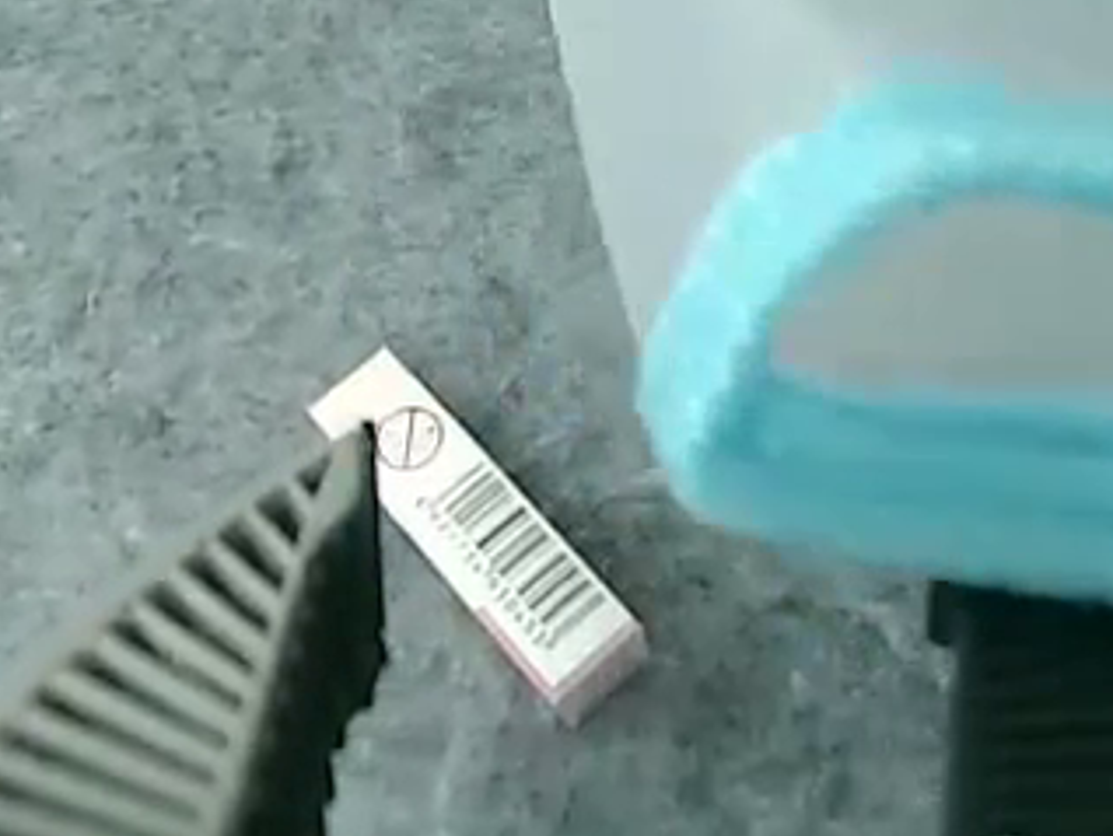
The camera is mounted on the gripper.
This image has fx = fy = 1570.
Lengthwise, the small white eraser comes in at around 0.064 metres.
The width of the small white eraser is 0.017 metres.
